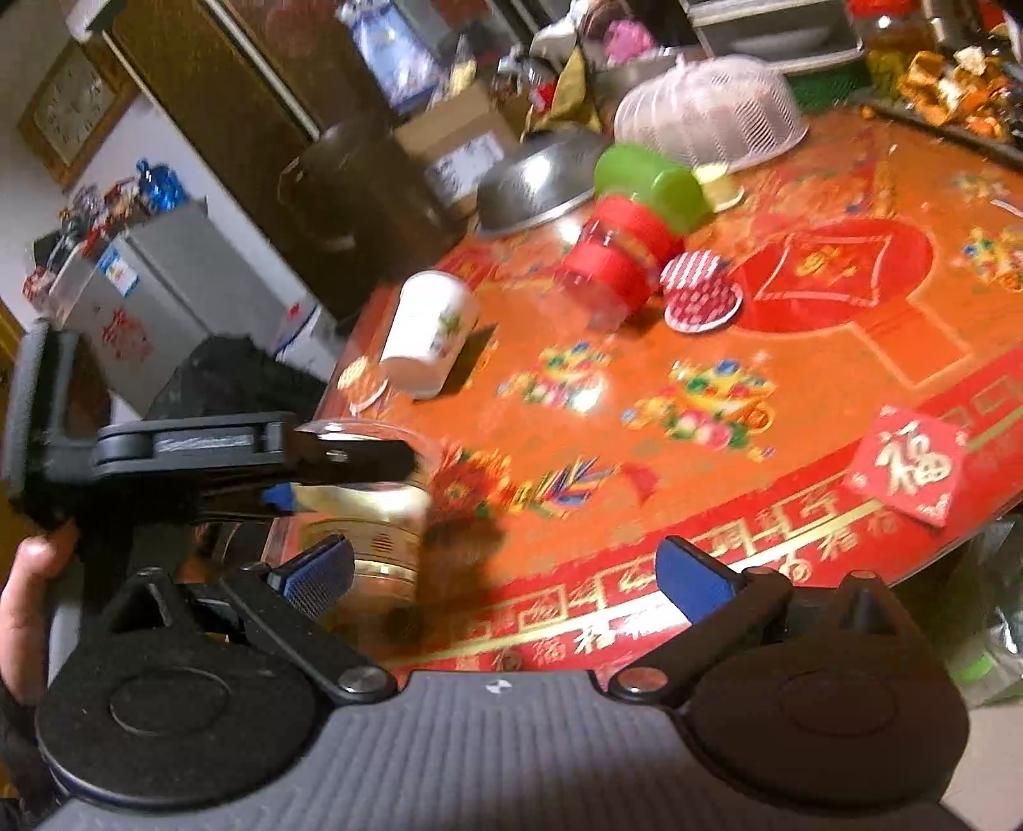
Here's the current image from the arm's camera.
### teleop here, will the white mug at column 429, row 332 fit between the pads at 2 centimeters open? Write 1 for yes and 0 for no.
0

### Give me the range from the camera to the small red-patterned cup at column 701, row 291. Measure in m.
It's about 0.242 meters away.

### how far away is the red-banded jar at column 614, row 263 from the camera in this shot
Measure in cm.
Roughly 26.3 centimeters from the viewpoint.

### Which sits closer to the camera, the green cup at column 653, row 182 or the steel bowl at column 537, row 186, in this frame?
The green cup is in front.

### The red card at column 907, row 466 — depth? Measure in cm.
Looks like 14.1 centimeters.

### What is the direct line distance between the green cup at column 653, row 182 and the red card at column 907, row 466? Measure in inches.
I get 10.6 inches.

